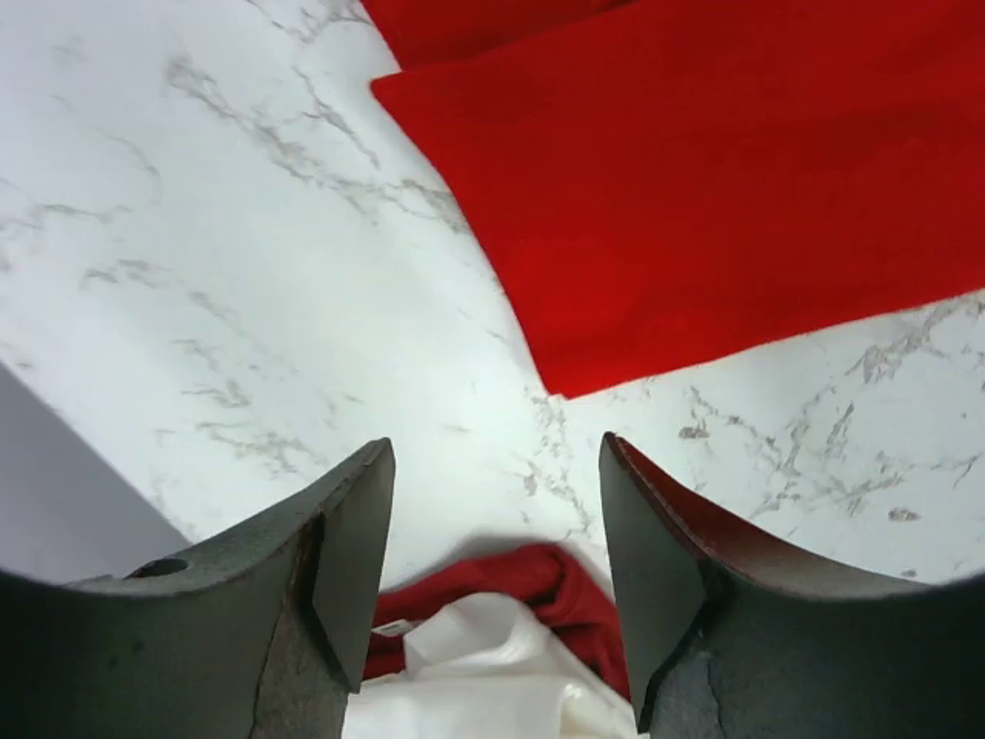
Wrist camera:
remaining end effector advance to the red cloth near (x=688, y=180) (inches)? 3 in more.
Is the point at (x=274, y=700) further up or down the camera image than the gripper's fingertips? In the camera image, the point at (x=274, y=700) appears further down.
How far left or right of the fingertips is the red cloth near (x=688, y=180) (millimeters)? Estimate: 56 mm right.
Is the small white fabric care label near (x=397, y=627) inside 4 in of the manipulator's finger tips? No
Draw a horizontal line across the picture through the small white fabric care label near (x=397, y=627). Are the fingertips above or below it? In the picture, the fingertips are above the small white fabric care label near (x=397, y=627).
